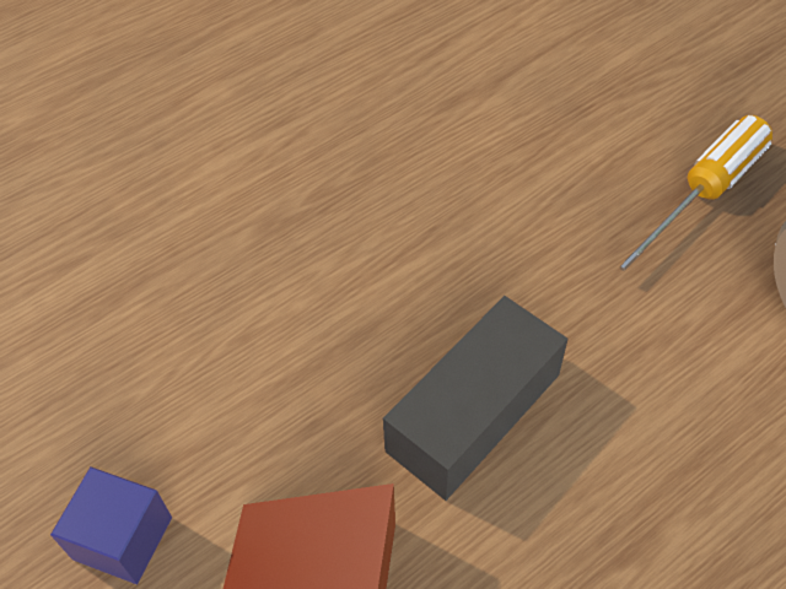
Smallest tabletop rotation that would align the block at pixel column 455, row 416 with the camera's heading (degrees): 43°
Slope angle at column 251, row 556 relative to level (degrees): 33°
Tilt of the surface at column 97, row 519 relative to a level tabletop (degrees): 0°
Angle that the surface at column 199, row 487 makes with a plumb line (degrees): 90°
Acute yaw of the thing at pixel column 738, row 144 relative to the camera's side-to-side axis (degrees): 47°
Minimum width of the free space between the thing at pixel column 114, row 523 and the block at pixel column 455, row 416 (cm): 8.6 cm
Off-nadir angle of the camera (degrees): 35°
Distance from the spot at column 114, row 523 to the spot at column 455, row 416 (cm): 12.8 cm
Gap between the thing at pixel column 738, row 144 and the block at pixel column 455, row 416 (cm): 5.6 cm
